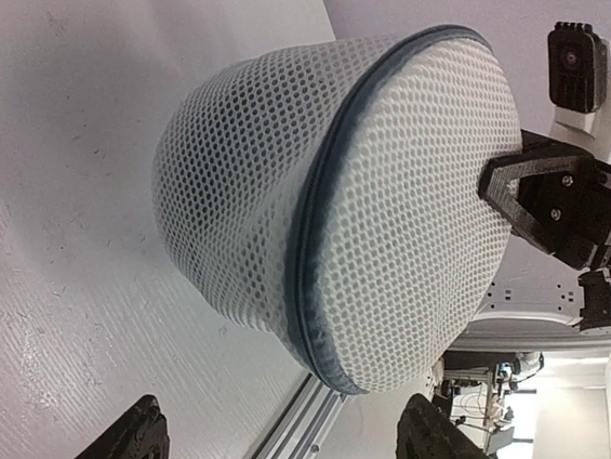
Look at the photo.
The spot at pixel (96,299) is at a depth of 22 cm.
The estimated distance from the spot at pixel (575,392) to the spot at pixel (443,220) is 579 cm.
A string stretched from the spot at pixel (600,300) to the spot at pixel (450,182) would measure 50 cm.
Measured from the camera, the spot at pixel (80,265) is 21 cm away.
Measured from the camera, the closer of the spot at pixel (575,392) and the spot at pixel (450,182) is the spot at pixel (450,182).
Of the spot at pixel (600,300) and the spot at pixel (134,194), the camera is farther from the spot at pixel (600,300).
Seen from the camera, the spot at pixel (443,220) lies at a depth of 14 cm.
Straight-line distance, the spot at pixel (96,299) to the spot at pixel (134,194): 8 cm.
